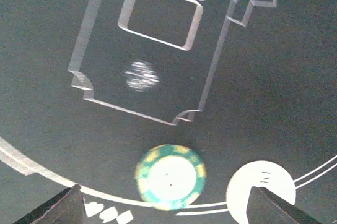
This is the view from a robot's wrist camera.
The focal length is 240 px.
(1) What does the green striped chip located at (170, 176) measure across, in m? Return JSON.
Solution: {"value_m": 0.04}
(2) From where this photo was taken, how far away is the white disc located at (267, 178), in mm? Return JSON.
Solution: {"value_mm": 163}
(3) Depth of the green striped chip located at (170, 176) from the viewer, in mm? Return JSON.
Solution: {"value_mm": 146}
